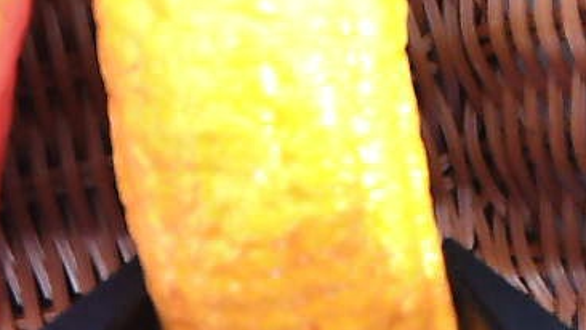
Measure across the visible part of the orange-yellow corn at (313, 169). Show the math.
Physical span: about 4.0 cm
Edges: (122, 199), (425, 152)
Apparent span = sqrt((425 - 122)^2 + (199 - 152)^2) = 307 px
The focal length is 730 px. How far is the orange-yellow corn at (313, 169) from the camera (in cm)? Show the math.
Distance from the camera = focal length * physical span / apparent span = 730 * 4.0 / 307 = 9.5 cm
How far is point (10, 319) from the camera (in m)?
0.143
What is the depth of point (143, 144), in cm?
9.1
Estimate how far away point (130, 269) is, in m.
0.109
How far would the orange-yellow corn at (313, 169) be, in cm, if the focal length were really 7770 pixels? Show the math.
Distance from the camera = focal length * physical span / apparent span = 7770 * 4.0 / 307 = 101.2 cm
